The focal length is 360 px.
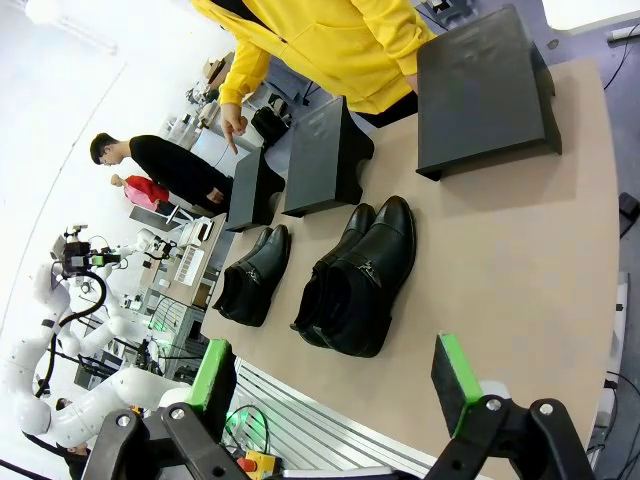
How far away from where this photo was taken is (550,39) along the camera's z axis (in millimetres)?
1600

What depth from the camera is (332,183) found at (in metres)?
0.720

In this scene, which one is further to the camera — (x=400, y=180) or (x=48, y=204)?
(x=48, y=204)

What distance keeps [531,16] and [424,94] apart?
2.167 meters

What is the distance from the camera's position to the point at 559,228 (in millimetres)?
369

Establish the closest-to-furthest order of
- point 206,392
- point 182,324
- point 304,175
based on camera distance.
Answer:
point 206,392
point 304,175
point 182,324

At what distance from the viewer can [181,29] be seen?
12.608ft

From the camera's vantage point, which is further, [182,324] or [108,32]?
[108,32]

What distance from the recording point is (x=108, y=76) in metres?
3.547

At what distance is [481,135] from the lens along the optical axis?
43.7cm

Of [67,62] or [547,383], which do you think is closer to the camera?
[547,383]

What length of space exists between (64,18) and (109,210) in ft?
8.545

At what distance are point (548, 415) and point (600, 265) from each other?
1.091 ft

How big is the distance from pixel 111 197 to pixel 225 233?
8.276 feet

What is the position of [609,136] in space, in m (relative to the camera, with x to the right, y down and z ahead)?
(0.368, -0.141, 0.341)

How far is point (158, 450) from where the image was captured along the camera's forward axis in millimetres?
91

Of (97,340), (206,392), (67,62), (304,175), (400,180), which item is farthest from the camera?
(67,62)

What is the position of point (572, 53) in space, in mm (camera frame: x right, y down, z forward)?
(1395, -1073, 1451)

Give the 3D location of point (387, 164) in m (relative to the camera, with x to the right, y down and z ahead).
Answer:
(0.136, -0.168, 0.717)

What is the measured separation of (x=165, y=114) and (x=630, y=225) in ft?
15.145

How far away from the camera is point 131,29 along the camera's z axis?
3.521 meters

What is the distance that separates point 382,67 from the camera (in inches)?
31.77

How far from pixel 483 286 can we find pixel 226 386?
392 millimetres
